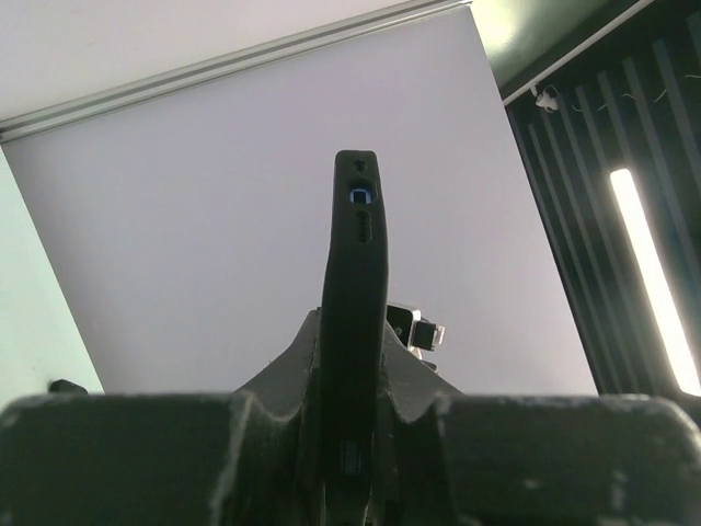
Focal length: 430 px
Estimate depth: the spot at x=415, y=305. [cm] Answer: approx. 91.3 centimeters
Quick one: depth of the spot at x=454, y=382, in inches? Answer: approx. 36.8 inches
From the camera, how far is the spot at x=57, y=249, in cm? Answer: approx. 78.0 centimeters
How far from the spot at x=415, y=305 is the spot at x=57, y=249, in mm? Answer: approx. 699 millimeters
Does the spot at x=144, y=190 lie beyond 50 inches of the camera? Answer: no
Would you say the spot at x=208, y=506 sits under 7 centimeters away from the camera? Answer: yes
